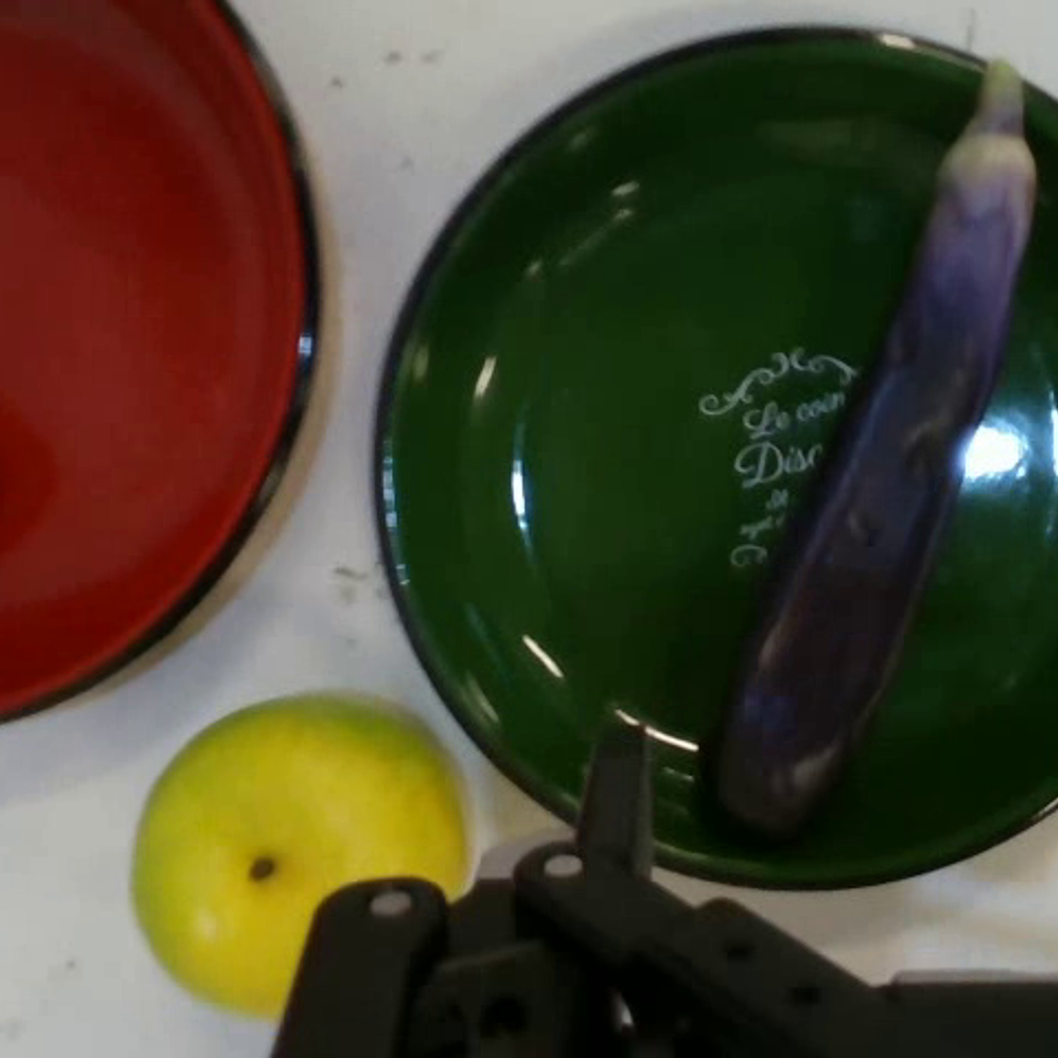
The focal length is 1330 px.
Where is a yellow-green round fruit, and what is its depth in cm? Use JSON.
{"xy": [298, 843], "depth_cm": 32.7}
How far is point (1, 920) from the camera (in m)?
0.407
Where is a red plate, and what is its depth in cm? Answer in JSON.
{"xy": [120, 331], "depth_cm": 39.6}
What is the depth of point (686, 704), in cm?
37.8
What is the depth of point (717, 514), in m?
0.379
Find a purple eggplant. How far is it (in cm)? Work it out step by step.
Position in the image: (880, 488)
Endpoints: (758, 832), (1022, 102)
Span in the image = sqrt((1022 - 758)^2 + (832 - 102)^2) = 776 px
Actual span: about 19.7 cm
Depth = focal length * actual span / span in the image = 1330 * 19.7 / 776 = 33.8 cm
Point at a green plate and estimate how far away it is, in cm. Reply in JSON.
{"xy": [585, 463], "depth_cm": 38.3}
